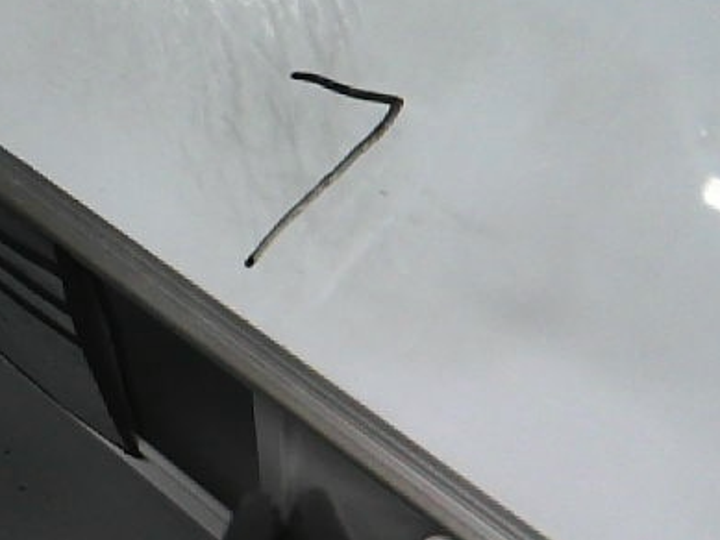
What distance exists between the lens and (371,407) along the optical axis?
314 millimetres

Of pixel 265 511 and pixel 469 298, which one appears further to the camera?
pixel 469 298

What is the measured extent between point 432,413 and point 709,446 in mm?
84

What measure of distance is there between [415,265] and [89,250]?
141mm

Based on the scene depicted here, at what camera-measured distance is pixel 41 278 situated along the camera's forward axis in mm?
544

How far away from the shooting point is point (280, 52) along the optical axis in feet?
1.035

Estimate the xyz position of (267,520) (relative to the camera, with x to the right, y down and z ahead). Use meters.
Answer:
(-0.010, 0.028, 0.099)

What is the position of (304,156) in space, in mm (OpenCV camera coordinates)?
(-19, -39, 315)

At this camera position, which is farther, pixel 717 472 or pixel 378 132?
pixel 378 132

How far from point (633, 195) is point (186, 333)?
0.169 m

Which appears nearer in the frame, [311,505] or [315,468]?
[311,505]

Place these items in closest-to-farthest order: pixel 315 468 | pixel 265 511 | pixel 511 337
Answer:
pixel 265 511 < pixel 511 337 < pixel 315 468

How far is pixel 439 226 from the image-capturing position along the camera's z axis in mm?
295

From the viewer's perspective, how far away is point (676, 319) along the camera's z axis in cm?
26.5

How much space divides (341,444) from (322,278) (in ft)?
0.195

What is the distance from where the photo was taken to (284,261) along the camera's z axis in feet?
1.062

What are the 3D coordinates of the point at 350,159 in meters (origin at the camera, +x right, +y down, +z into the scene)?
(-0.003, -0.037, 0.307)

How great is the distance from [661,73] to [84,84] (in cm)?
21.4

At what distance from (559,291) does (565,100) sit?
56 millimetres

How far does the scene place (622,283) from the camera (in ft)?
0.889

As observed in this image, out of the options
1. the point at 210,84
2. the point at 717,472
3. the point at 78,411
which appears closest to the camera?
the point at 717,472

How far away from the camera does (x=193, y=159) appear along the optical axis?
337mm

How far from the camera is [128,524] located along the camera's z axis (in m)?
1.141
